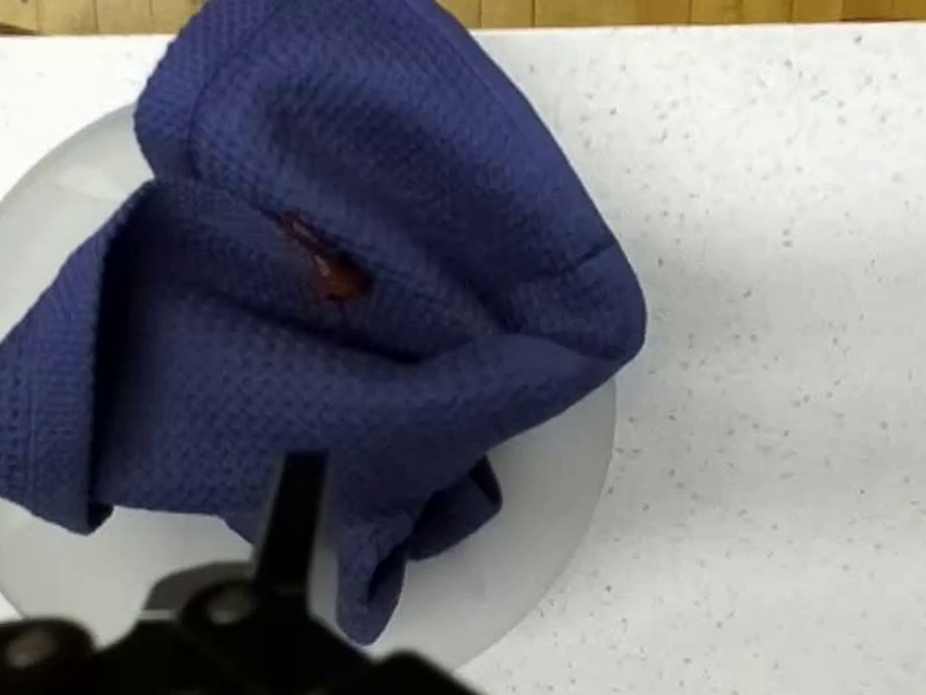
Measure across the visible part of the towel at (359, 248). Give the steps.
Real size ≈ 16.2 cm
Opposite edges: (135, 509), (506, 79)
Size in pixels = √((506 − 135)² + (509 − 79)²) = 568 px
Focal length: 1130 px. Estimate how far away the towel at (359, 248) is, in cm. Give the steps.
Distance = focal length × real size ÷ size in pixels = 1130 × 16.2 ÷ 568 = 32.2 cm
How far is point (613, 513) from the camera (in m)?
0.451
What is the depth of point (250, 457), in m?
0.313
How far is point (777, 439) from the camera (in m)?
0.448
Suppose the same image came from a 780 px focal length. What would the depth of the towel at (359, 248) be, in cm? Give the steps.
Distance = focal length × real size ÷ size in pixels = 780 × 16.2 ÷ 568 = 22.2 cm
